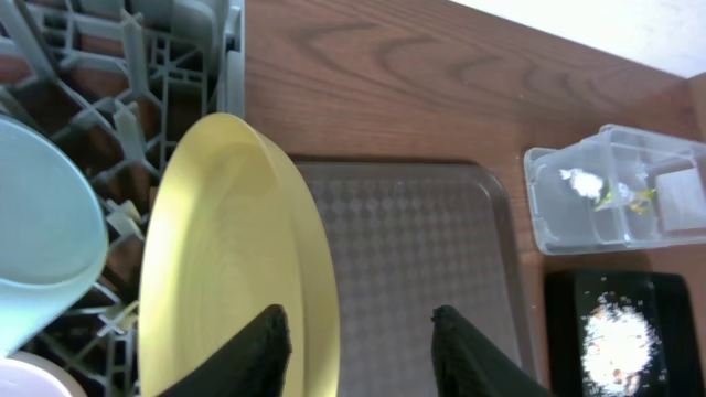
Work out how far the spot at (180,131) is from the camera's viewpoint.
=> around 10.6 inches
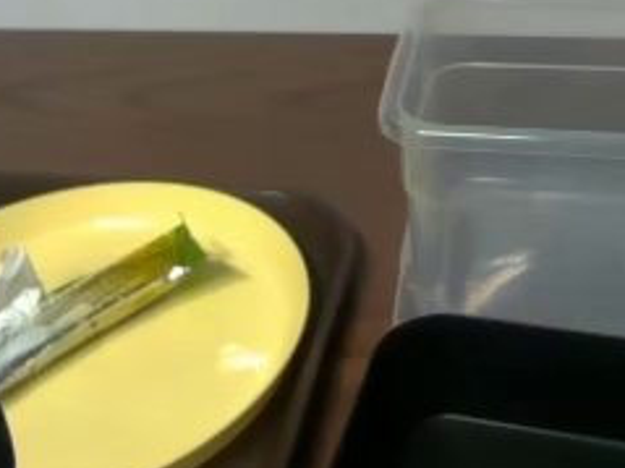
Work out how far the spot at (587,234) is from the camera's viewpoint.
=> around 11.8 inches
